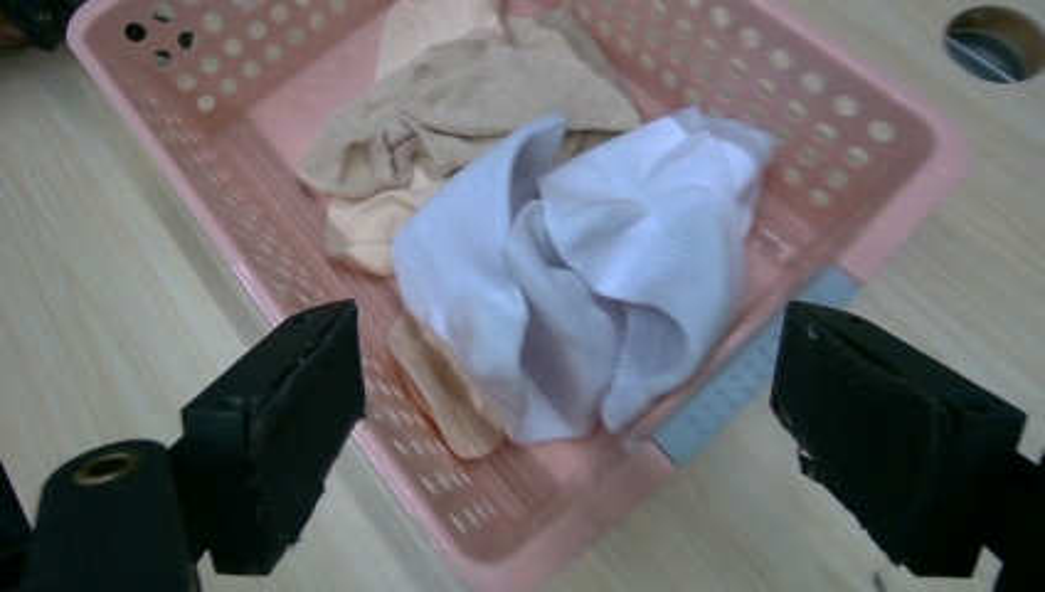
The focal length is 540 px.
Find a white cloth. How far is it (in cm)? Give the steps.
Position in the image: (570, 272)
Edges: (461, 363), (758, 130)
Size in the image = √((758 − 461)² + (363 − 130)²) = 377 px
Real size ≈ 16.1 cm
Distance from the camera = focal length × real size ÷ size in the image = 540 × 16.1 ÷ 377 = 23.1 cm
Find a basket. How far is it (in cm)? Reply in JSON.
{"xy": [227, 75], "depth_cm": 28.2}
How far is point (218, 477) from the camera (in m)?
0.062
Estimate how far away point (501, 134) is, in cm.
25.6
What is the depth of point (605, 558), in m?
0.219
